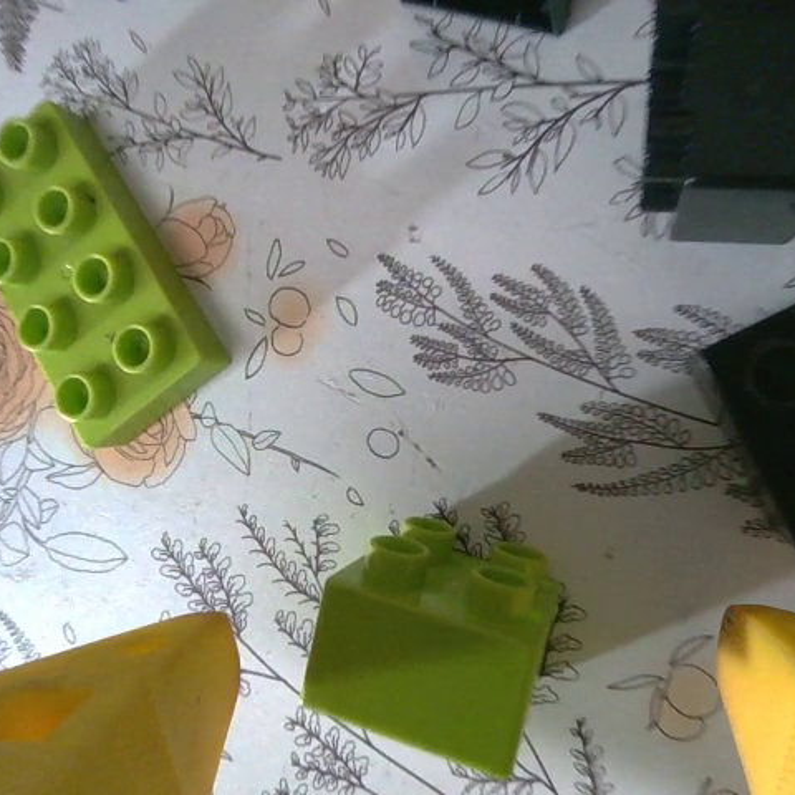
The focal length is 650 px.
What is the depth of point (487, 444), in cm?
11.7
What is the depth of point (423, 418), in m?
0.119
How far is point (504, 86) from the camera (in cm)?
11.6
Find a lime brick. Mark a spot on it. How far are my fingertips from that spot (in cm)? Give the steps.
Where the fingertips would meet: pixel (478, 643), depth ≈ 9.3 cm
Lime brick: pixel (113, 327), depth ≈ 12.2 cm
Ahead = object depth − fingertip depth = 12.2 − 9.3 = 2.9 cm
Right of the fingertips ≈ -6.9 cm
Down from the fingertips ≈ -4.9 cm
Distance = √(ahead² + right² + down²) = √(2.9² + (-6.9)² + (-4.9)²) = 8.9 cm
